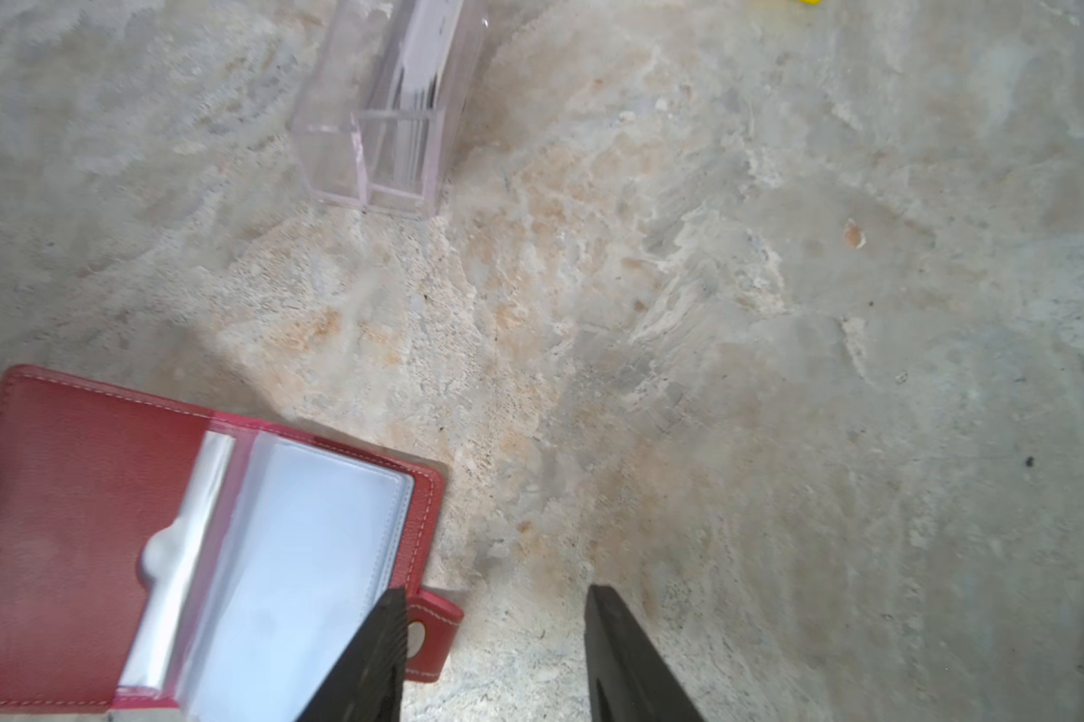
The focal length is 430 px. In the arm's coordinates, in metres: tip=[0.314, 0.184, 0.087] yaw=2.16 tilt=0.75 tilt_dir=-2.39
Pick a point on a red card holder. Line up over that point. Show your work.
Red card holder: at (17, 634)
Going straight down, the gripper lands at: (519, 563)
Offset right in the picture ≈ -0.180 m
Offset up in the picture ≈ -0.021 m
Picture right, in the arm's axes = (cos(yaw), sin(yaw)) = (cos(2.16), sin(2.16)) = (-0.556, 0.831)
Picture up, in the arm's axes = (-sin(yaw), cos(yaw)) = (-0.831, -0.556)
Move = offset right × picture right + offset up × picture up = -0.180 × (-0.556, 0.831) + (-0.021) × (-0.831, -0.556) = (0.118, -0.138) m
Target = tip + move = (0.314, 0.184) + (0.118, -0.138) = (0.432, 0.046) m
Length of the move = √(0.118² + (-0.138)²) = 0.182 m
Lined up before moving (within 0.02 m)? 0.182 ≥ 0.02, so no
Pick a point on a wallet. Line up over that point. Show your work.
Wallet: at (172, 549)
Going straight down, the gripper lands at: (519, 563)
Offset right in the picture ≈ -0.135 m
Offset up in the picture ≈ 0.006 m
Picture right, in the arm's axes = (cos(yaw), sin(yaw)) = (cos(2.16), sin(2.16)) = (-0.556, 0.831)
Picture up, in the arm's axes = (-sin(yaw), cos(yaw)) = (-0.831, -0.556)
Move = offset right × picture right + offset up × picture up = -0.135 × (-0.556, 0.831) + 0.006 × (-0.831, -0.556) = (0.070, -0.116) m
Target = tip + move = (0.314, 0.184) + (0.070, -0.116) = (0.384, 0.068) m
Length of the move = √(0.070² + (-0.116)²) = 0.135 m
Lined up before moving (within 0.02 m)? 0.135 ≥ 0.02, so no
